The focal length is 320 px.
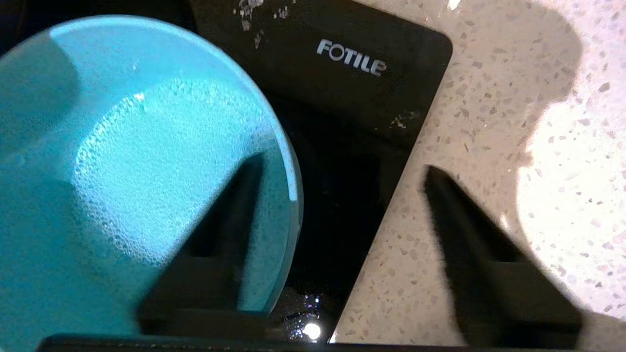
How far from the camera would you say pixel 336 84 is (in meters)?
0.146

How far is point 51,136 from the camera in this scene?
138 mm

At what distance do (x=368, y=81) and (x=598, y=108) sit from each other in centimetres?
9.9

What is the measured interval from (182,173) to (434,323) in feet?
0.458

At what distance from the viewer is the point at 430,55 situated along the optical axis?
0.464 feet

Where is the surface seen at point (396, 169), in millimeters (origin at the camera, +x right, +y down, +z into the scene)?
(37, -5, 143)

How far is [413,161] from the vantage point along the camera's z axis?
14.5cm

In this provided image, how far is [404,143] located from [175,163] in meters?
0.109

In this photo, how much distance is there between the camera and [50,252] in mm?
139

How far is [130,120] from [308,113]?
86 millimetres

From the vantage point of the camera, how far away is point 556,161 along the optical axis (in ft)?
0.457

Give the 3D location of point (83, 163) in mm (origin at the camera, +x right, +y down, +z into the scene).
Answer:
(-110, -8, 151)

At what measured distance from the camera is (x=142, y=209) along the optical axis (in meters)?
0.155

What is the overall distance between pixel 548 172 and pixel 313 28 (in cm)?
12.4

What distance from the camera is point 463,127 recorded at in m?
0.142

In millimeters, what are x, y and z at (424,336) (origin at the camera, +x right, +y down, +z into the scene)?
(51, 72, 146)

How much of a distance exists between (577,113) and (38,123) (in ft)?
0.754

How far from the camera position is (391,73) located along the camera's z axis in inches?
5.64
